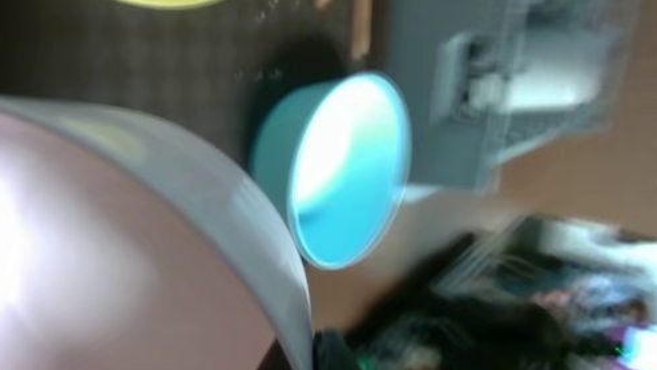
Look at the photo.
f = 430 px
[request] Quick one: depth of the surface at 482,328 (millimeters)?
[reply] roughly 427 millimeters
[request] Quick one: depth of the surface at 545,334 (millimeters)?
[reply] roughly 397 millimeters
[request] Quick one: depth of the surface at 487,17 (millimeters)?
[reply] roughly 299 millimeters
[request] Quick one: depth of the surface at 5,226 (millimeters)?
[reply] roughly 115 millimeters
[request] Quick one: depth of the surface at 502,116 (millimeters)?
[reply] roughly 310 millimeters
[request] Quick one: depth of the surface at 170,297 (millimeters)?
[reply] roughly 130 millimeters
